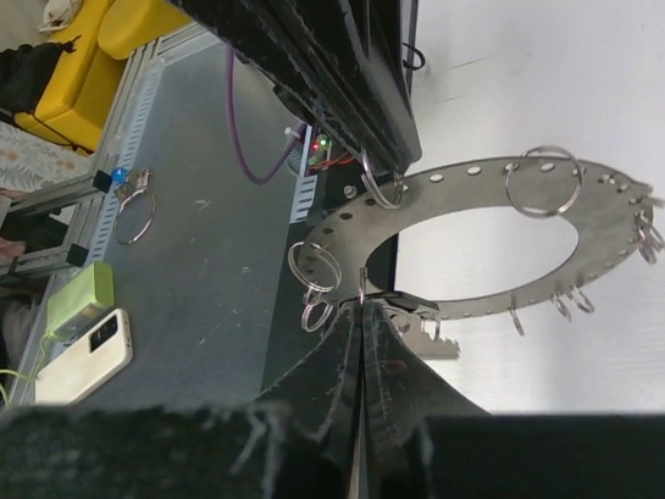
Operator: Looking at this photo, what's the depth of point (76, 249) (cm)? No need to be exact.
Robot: about 79 cm
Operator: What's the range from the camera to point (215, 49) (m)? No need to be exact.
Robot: about 0.83 m
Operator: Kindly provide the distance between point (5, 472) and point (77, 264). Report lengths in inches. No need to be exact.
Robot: about 32 in
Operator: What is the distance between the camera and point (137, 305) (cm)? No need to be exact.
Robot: about 67 cm
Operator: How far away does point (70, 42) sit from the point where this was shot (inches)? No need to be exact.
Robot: about 93 in
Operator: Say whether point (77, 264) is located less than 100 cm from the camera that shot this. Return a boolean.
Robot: true
